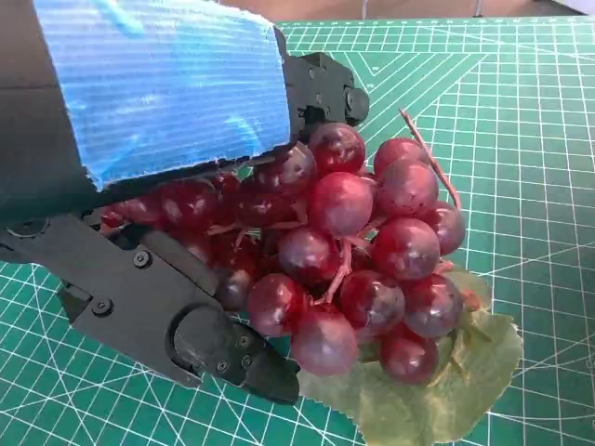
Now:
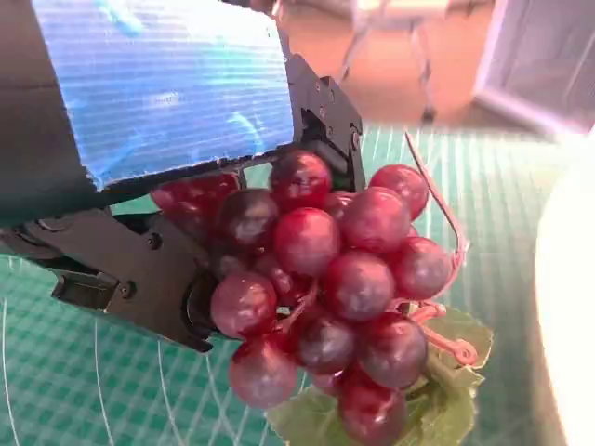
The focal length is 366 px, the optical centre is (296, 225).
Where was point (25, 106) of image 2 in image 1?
on the gripper
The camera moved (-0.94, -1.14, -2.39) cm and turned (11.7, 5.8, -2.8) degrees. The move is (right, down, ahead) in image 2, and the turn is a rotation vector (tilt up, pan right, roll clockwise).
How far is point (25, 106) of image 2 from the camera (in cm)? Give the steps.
Same point in image 1: it moves with the camera, so can't triangulate
Depth by eye ≈ 4.8 cm
